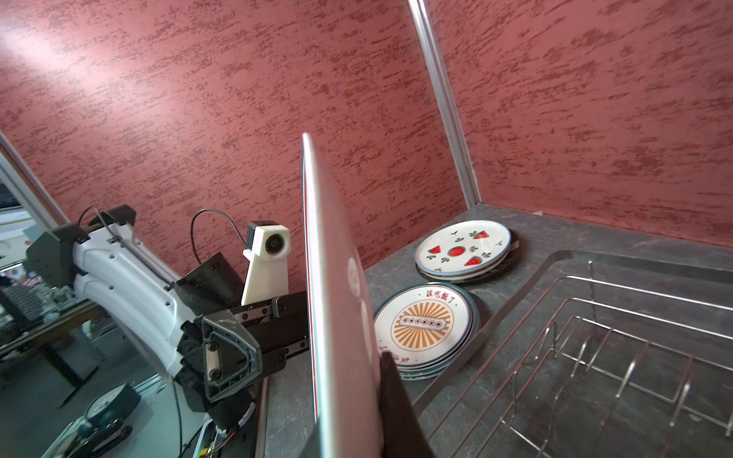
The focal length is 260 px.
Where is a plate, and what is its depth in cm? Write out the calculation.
Position in the image: (467, 245)
Opposite edges: (415, 259), (510, 237)
Size in pixels = √((510 − 415)² + (259 − 237)²) = 98 px
Real size ≈ 20.5 cm
Depth = focal length × real size ÷ size in pixels = 260 × 20.5 ÷ 98 = 54.4 cm
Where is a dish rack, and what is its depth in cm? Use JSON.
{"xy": [604, 371], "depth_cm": 29.4}
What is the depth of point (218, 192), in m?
0.670
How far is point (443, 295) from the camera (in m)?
0.480
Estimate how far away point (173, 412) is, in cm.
55.3
